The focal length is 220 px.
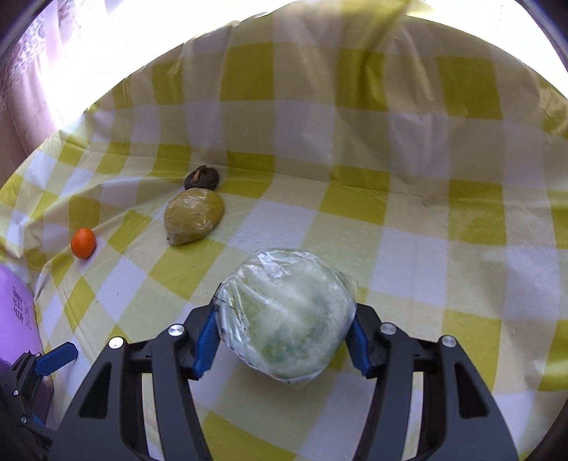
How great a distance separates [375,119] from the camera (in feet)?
0.510

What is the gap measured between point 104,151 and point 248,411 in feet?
1.269

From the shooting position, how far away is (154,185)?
23.9 centimetres

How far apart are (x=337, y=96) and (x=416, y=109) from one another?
0.069 meters

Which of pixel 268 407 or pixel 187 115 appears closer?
pixel 268 407

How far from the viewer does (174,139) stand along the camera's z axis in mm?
235

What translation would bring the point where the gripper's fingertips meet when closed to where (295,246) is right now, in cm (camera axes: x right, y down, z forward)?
(0.8, -2.7, 3.5)

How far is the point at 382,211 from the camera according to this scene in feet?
0.560

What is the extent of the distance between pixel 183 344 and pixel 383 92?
0.210 metres

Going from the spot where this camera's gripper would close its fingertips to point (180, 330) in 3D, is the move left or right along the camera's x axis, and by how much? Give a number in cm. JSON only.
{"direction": "left", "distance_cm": 4.2}

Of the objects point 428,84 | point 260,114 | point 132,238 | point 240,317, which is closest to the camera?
point 240,317

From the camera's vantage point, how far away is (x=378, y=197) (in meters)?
0.179

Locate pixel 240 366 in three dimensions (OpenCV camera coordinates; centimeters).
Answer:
(-2.5, 7.9, 11.2)

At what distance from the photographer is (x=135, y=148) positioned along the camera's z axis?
0.247 meters

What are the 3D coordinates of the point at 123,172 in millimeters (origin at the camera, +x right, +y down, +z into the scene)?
(-225, -87, 241)

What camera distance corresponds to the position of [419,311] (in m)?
0.114

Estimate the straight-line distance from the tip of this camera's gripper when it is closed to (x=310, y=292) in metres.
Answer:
0.042

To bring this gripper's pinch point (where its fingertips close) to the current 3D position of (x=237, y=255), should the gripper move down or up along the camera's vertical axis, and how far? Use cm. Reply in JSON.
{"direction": "up", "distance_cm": 2.0}

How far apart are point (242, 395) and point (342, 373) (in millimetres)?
58

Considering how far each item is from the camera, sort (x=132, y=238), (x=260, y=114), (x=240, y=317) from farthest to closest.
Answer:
(x=132, y=238)
(x=260, y=114)
(x=240, y=317)

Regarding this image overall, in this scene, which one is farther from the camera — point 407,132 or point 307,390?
point 407,132

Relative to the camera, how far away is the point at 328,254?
0.154 metres

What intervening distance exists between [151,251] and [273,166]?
0.492 ft

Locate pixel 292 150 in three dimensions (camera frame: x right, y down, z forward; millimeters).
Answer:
(9, -79, 198)

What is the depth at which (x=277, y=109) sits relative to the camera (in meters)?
0.176

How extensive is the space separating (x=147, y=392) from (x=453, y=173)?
29.0cm

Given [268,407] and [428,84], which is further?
[428,84]
